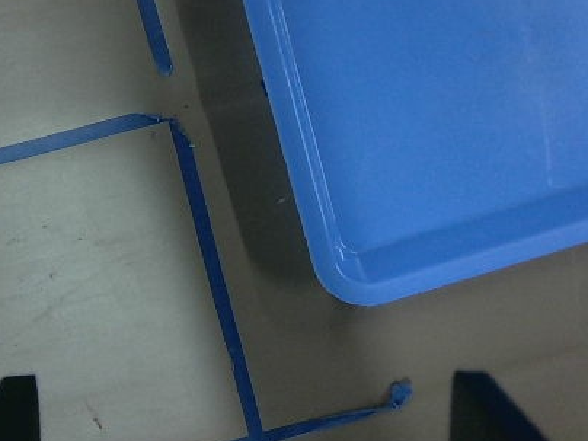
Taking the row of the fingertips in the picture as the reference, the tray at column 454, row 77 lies above it.
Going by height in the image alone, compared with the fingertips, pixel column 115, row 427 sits lower.
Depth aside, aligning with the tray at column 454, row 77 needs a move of 6 inches to the right and 3 inches up.
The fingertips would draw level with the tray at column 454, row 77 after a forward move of 11 inches.
